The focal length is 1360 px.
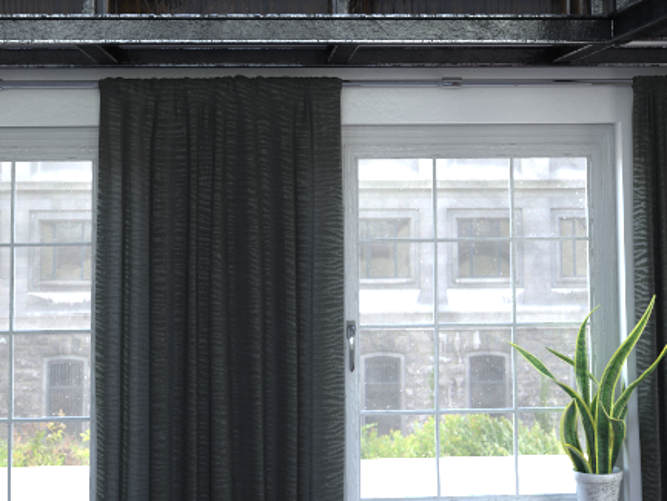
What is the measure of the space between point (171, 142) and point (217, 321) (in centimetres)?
71

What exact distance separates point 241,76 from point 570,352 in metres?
1.75

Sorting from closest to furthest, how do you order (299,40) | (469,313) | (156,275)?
1. (299,40)
2. (156,275)
3. (469,313)

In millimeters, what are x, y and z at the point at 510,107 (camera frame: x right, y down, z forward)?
(709, -571, 5428)

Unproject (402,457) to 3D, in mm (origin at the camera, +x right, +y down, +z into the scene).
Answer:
(279, 817, 5618)

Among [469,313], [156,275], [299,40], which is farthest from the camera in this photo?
[469,313]

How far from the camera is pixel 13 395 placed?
553cm

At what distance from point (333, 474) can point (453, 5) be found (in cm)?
188

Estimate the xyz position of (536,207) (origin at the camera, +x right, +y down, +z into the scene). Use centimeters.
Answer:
(83, -18, 560)

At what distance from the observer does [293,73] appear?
17.6 feet

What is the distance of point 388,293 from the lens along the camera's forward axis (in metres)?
5.58

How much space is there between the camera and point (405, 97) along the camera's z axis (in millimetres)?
5404

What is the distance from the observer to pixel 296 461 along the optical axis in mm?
5311

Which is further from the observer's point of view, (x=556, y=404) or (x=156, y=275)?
(x=556, y=404)

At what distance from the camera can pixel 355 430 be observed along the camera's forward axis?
18.3 ft

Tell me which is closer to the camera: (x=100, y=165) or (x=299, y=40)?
(x=299, y=40)

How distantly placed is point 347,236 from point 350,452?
0.85m

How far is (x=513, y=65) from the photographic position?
5.34 m

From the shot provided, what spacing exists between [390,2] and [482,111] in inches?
22.5

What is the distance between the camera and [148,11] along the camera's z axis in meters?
5.33

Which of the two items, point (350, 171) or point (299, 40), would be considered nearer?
point (299, 40)

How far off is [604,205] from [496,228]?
1.49 feet

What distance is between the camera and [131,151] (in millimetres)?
5239
